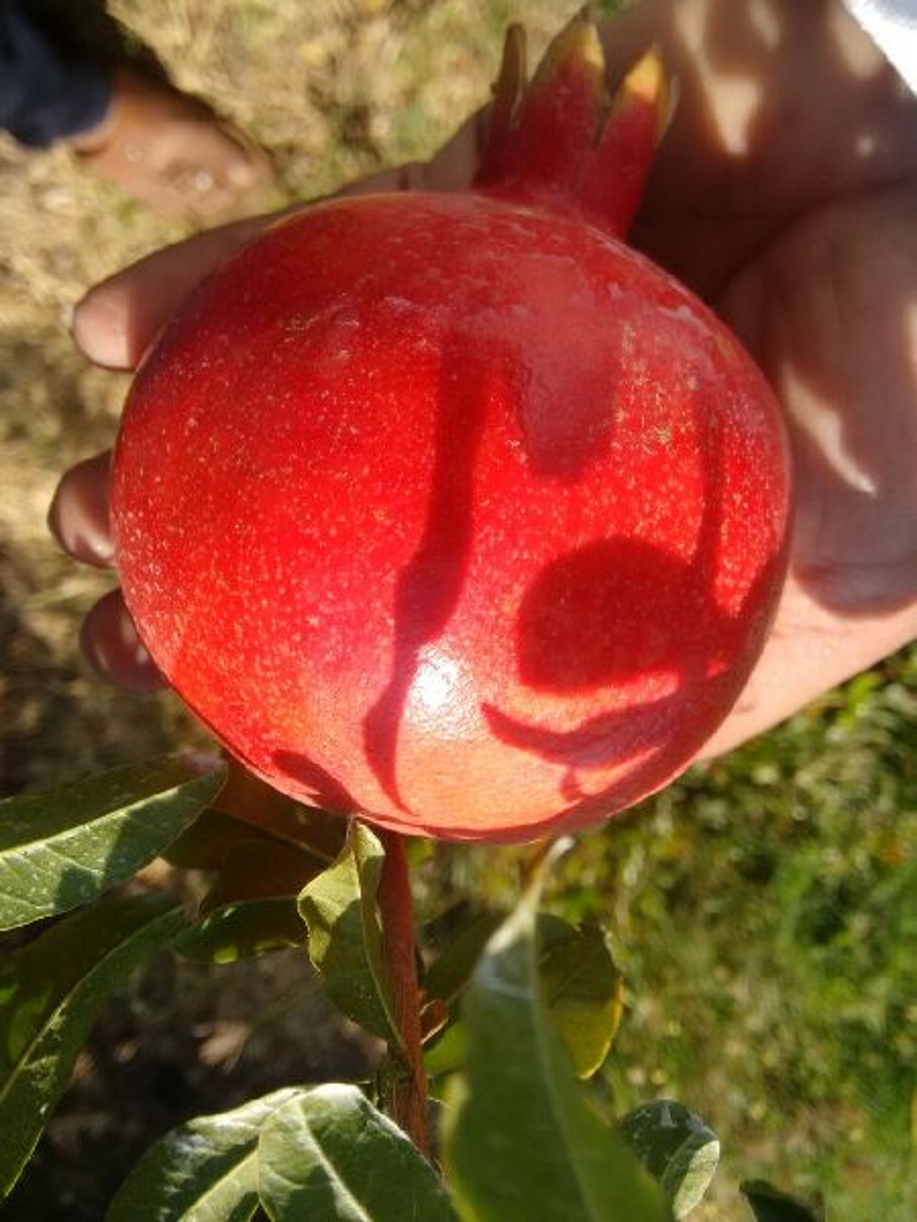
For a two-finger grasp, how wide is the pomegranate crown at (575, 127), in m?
0.028 m.
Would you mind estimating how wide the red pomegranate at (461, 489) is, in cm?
8.8 cm.
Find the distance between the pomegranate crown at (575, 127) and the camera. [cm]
28.8 cm.
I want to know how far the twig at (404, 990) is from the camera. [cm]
26.5 cm.
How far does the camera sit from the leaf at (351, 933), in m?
0.246 m.
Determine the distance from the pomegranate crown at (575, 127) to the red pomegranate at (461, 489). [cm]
8.0 cm.
